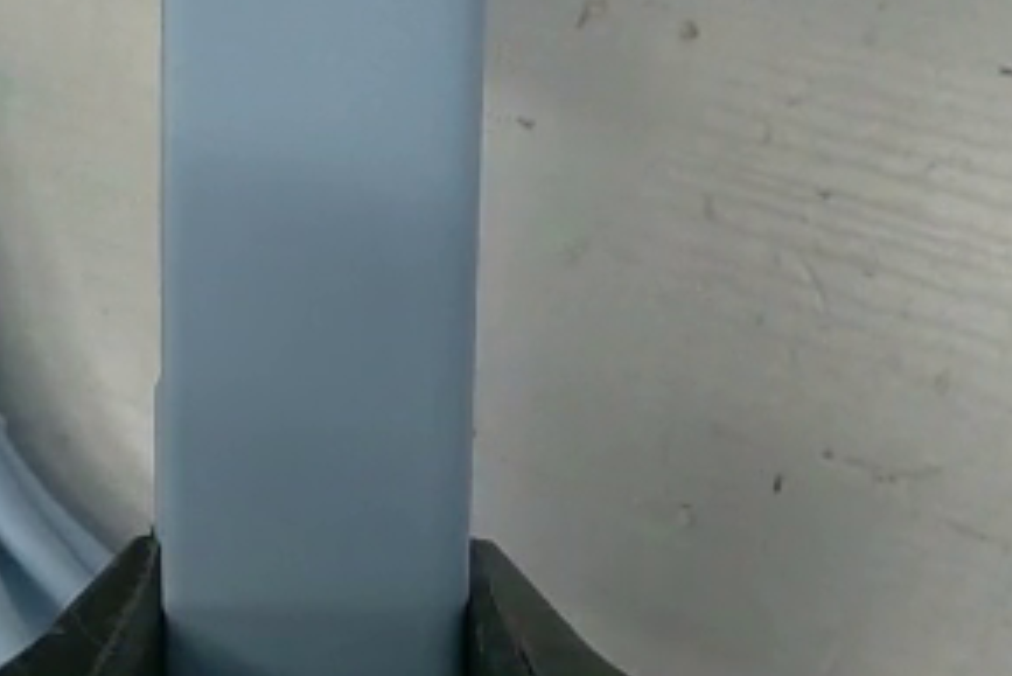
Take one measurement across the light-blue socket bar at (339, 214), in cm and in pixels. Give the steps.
Real size: about 2.6 cm
Edges: (163, 212), (478, 216)
Size in pixels = sqrt((478 - 163)^2 + (216 - 212)^2) = 315 px
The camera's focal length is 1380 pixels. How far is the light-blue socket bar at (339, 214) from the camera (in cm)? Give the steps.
Distance = focal length * real size / size in pixels = 1380 * 2.6 / 315 = 11.4 cm
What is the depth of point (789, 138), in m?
0.199
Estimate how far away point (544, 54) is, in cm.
21.1
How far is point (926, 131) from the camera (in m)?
0.193
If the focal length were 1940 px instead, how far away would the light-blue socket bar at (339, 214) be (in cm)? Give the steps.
Distance = focal length * real size / size in pixels = 1940 * 2.6 / 315 = 16.0 cm
